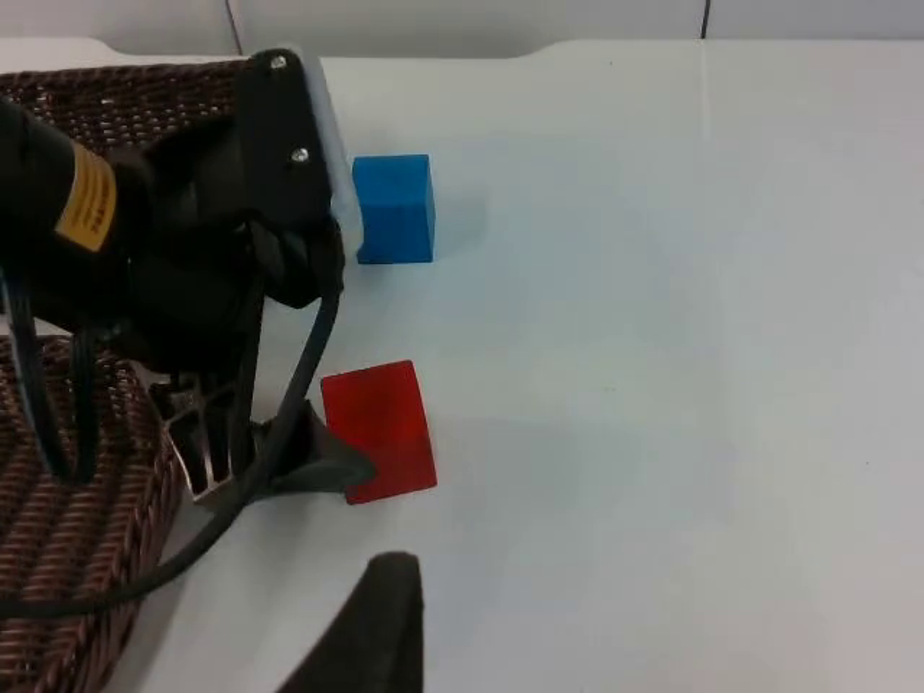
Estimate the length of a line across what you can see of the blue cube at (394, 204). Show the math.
True size ≈ 6.7 cm
Edges: (392, 156), (397, 263)
Size in pixels = √((397 − 392)² + (263 − 156)²) = 107 px
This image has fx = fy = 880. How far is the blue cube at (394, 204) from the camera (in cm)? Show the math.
Depth = focal length × true size ÷ size in pixels = 880 × 6.7 ÷ 107 = 55.1 cm
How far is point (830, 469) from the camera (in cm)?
45.1
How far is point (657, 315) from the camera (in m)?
0.529
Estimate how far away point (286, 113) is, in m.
0.292
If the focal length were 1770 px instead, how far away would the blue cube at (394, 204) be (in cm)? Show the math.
Depth = focal length × true size ÷ size in pixels = 1770 × 6.7 ÷ 107 = 110.8 cm
